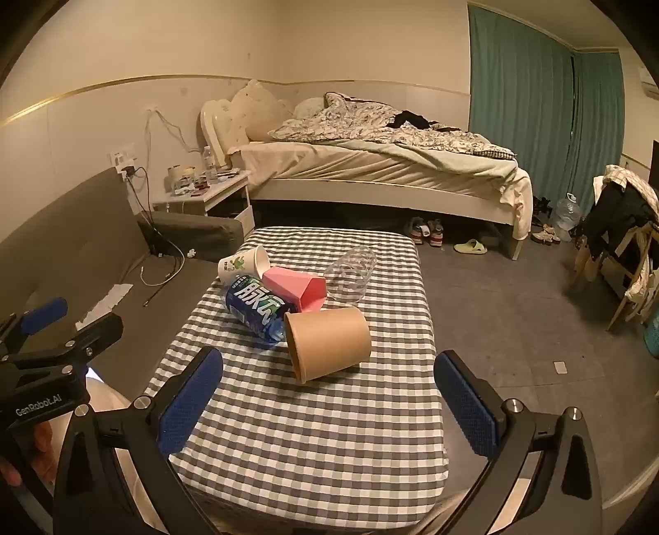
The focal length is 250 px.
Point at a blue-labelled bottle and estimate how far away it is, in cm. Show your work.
Pixel: (252, 303)
Edges: (246, 325), (271, 292)
Apparent size = sqrt((271 - 246)**2 + (325 - 292)**2) = 41 px
Real size ~ 5.7 cm
Distance from the camera = focal length * real size / apparent size = 250 * 5.7 / 41 = 34.8 cm
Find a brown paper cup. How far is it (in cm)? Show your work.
Pixel: (325, 340)
Edges: (322, 310), (335, 371)
Apparent size = sqrt((335 - 322)**2 + (371 - 310)**2) = 62 px
Real size ~ 7.3 cm
Distance from the camera = focal length * real size / apparent size = 250 * 7.3 / 62 = 29.4 cm
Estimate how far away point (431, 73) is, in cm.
190.9
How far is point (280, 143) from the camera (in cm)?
144.9
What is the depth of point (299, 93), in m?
2.34
